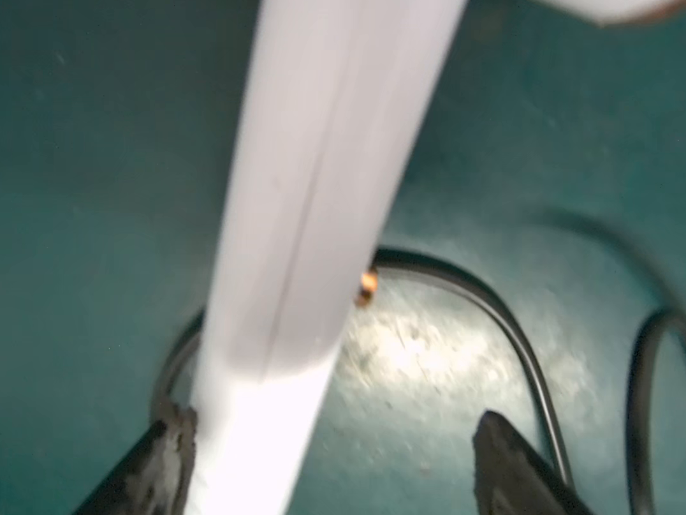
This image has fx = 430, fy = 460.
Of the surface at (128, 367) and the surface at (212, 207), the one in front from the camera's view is the surface at (212, 207).
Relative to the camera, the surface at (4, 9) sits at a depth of 10.0 cm.
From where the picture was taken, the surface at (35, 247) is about 12.8 cm away.
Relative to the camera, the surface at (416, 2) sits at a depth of 6.3 cm.
